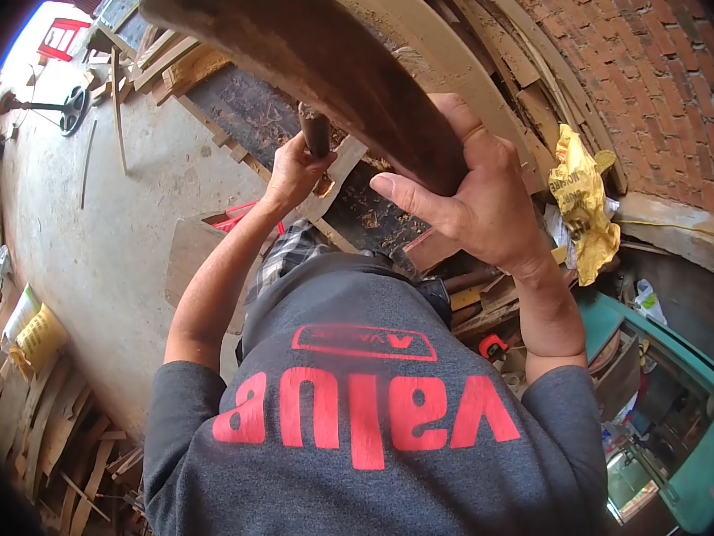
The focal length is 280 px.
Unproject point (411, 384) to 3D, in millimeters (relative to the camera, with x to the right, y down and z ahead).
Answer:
(39, 85, 186)

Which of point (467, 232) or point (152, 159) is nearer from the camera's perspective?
point (467, 232)

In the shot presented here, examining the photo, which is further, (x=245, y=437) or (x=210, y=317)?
(x=210, y=317)

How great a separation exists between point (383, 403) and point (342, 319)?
9.7 cm

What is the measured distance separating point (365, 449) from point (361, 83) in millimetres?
195

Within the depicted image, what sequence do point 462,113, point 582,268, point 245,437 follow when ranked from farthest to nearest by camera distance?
point 582,268, point 245,437, point 462,113

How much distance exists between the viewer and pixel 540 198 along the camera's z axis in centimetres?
101.7

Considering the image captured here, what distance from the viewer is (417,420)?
16.6 cm

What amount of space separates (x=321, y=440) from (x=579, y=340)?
0.919ft

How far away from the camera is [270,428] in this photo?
15.3cm

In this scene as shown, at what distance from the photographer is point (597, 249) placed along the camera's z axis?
1006 mm

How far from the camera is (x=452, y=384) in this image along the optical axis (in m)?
0.187

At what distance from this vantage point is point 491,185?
0.140 metres

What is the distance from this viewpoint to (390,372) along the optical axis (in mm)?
191

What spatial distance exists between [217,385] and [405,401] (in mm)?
181

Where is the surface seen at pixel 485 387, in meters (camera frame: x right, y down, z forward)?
(0.100, 0.094, 0.185)

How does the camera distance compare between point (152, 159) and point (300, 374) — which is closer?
point (300, 374)

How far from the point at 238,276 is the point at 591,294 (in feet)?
6.047

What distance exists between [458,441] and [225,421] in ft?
0.534

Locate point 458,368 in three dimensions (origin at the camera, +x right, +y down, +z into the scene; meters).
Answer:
(0.080, 0.080, 0.198)

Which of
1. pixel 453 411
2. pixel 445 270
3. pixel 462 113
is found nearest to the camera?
pixel 462 113

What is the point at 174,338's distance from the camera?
0.857 ft

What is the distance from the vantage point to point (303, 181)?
1.107 feet
